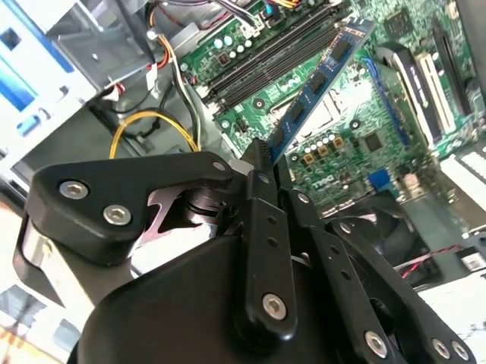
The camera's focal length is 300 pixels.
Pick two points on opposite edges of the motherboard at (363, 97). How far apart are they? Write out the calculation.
True size ≈ 26.2 cm
Edge pixels: (214, 120), (476, 81)
Size in the image = sqrt((476 - 214)^2 + (120 - 81)^2) = 265 px
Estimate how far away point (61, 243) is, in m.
0.072
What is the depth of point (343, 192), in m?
0.366
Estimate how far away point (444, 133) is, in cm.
32.1
